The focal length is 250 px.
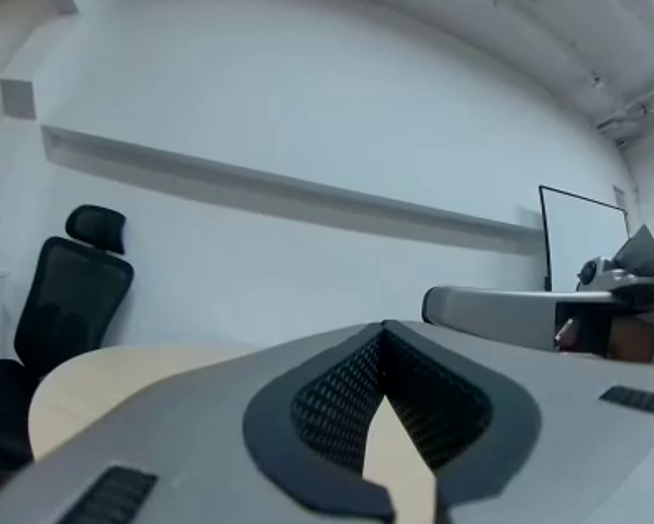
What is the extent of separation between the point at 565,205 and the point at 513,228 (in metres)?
0.41

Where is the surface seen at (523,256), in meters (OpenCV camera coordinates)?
(1.268, 0.028, 1.336)

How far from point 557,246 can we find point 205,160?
1.88 meters

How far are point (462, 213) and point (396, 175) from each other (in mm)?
413

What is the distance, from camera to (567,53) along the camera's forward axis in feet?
3.26

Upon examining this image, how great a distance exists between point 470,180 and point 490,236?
15.54 inches

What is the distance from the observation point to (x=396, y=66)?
116.8cm

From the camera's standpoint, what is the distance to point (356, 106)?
3.636ft

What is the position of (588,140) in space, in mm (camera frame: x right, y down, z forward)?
(2728, -1121, 1486)

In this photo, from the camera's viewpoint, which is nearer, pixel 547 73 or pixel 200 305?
pixel 200 305

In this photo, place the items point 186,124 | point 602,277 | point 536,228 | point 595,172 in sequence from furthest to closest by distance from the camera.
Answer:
point 595,172 → point 536,228 → point 186,124 → point 602,277

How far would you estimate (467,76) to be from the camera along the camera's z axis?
1.26m

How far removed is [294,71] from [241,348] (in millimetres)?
1363

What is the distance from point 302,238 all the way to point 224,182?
457 mm

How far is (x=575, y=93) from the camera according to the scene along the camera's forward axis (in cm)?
133.3

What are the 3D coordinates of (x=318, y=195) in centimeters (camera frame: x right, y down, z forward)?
(-4.7, -32.0, 119.0)

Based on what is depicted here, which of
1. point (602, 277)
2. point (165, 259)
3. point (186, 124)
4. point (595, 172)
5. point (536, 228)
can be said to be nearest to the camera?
point (602, 277)

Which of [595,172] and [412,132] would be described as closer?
[412,132]

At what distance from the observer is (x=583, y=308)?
3.17 inches

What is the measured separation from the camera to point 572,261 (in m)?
1.05

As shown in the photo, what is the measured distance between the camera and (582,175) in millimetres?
1386

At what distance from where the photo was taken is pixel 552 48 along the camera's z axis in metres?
1.04

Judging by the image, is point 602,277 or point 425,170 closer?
point 602,277
